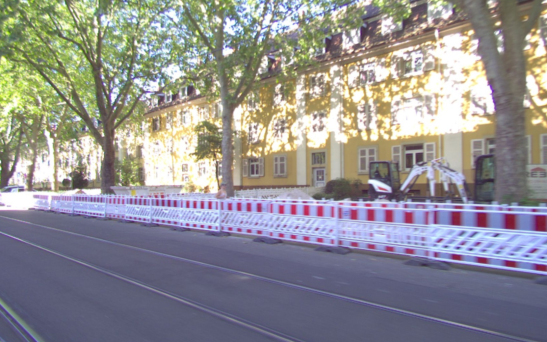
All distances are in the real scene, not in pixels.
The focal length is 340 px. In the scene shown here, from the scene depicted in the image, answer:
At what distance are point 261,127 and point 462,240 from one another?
23.6 metres

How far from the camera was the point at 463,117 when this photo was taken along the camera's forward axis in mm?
19290

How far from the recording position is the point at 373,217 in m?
7.13

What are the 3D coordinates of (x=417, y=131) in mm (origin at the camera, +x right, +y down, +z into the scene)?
(8840, -2373, 20924)

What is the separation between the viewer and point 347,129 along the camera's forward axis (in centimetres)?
2405

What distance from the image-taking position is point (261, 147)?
1157 inches

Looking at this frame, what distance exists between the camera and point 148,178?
4146cm

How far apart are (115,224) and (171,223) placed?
3.44 metres

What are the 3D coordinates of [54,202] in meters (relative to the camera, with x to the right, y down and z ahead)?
(-13.36, 1.87, 20.40)

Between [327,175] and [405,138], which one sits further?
[327,175]

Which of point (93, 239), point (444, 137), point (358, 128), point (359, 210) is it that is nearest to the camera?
point (359, 210)

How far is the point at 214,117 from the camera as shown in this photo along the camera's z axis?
33.6 m

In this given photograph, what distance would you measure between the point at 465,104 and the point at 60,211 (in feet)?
78.7

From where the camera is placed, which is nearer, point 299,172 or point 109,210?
point 109,210

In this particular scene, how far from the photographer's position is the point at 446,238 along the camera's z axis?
7387 mm

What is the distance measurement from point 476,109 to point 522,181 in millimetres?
12287

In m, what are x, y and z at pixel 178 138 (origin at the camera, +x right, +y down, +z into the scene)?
(-10.70, -3.58, 37.83)

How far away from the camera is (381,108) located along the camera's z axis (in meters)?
22.5

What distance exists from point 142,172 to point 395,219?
42532 mm

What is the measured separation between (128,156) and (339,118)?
33.4m

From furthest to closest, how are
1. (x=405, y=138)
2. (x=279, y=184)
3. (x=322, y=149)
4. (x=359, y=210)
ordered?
(x=279, y=184) > (x=322, y=149) > (x=405, y=138) > (x=359, y=210)

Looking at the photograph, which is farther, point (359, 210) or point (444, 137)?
point (444, 137)

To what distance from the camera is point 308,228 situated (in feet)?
32.6
